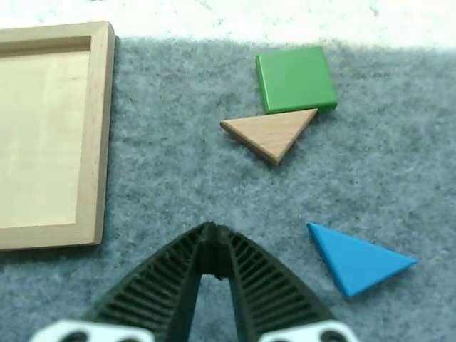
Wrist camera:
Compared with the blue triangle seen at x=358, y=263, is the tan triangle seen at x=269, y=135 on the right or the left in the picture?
left

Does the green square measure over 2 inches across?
no

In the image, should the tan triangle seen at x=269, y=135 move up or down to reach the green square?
up

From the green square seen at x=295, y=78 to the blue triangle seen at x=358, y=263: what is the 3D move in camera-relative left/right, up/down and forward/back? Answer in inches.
right: 1 inch, down: 3 inches, back: 1 inch

